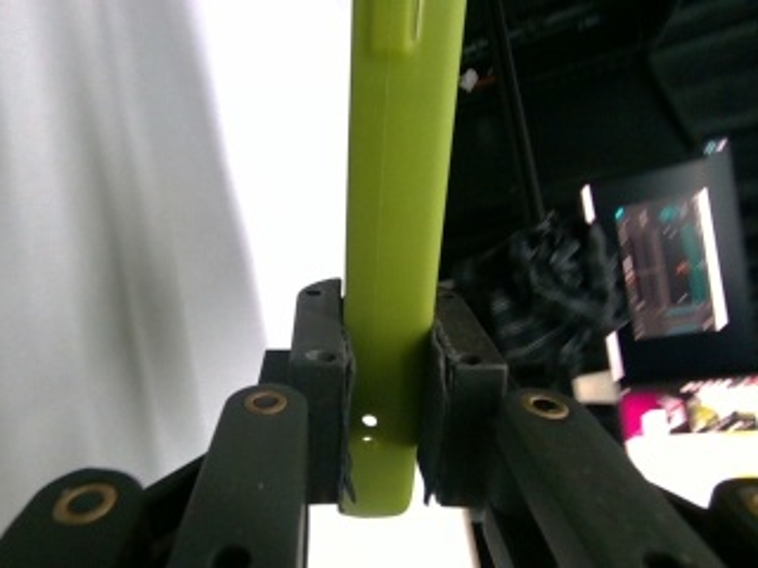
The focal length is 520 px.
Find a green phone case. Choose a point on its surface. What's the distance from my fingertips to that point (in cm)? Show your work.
Where the fingertips would meet: pixel (364, 323), depth ≈ 11.2 cm
Green phone case: pixel (406, 29), depth ≈ 6.9 cm
Forward = object depth - fingertip depth = 6.9 - 11.2 = -4.3 cm
Right of the fingertips ≈ 0.2 cm
Down from the fingertips ≈ -4.3 cm
Distance = √(forward² + right² + down²) = √((-4.3)² + 0.2² + (-4.3)²) = 6.1 cm
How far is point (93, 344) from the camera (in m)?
0.135
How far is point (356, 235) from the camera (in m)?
0.079
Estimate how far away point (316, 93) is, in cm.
30.7
